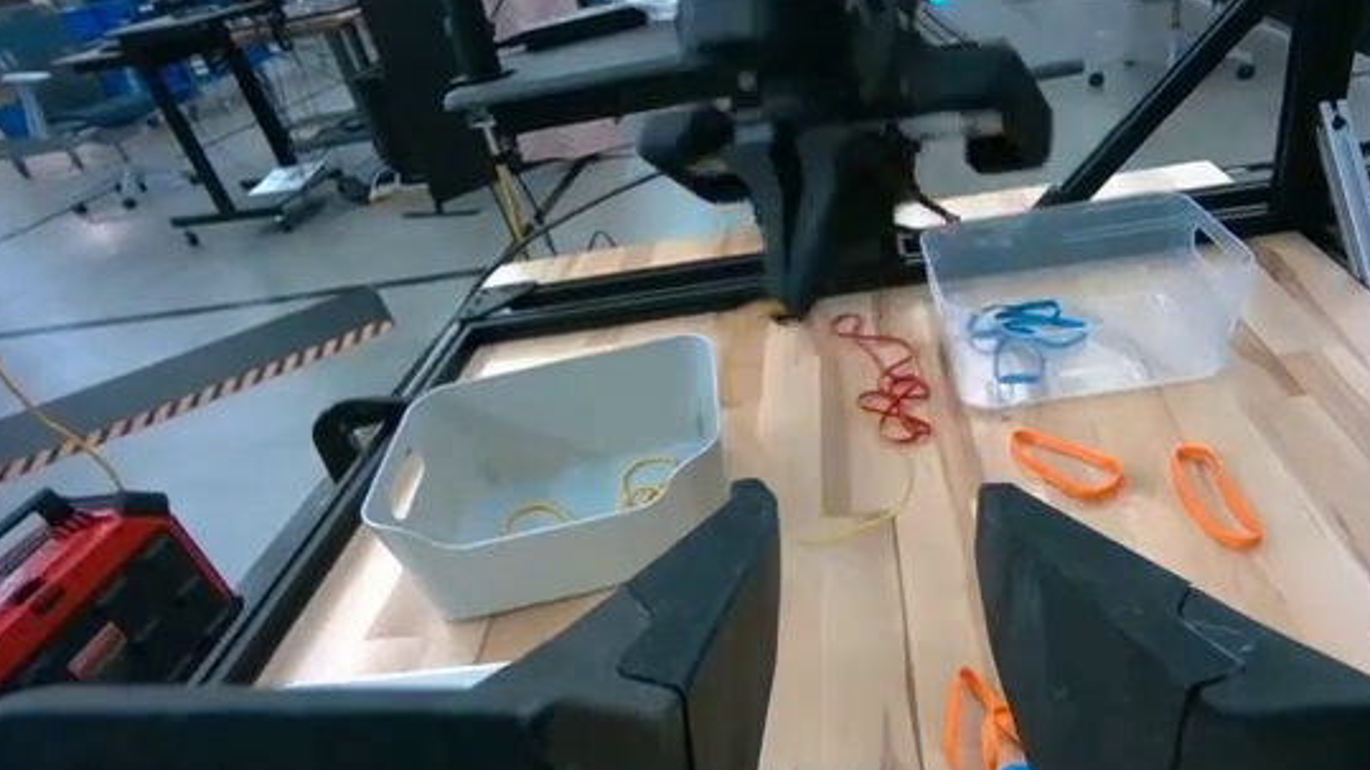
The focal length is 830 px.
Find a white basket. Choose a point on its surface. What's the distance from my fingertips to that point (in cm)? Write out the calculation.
Where the fingertips would meet: at (881, 518), depth: about 11.0 cm
White basket: at (535, 433), depth: about 55.2 cm
Forward = object depth - fingertip depth = 55.2 - 11.0 = 44.2 cm
Right of the fingertips: about -19.2 cm
Down from the fingertips: about 2.1 cm
Total distance = sqrt(forward^2 + right^2 + down^2) = sqrt(44.2^2 + (-19.2)^2 + 2.1^2) = 48.2 cm
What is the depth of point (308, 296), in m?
3.244
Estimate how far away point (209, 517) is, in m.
2.109
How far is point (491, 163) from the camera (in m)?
1.151
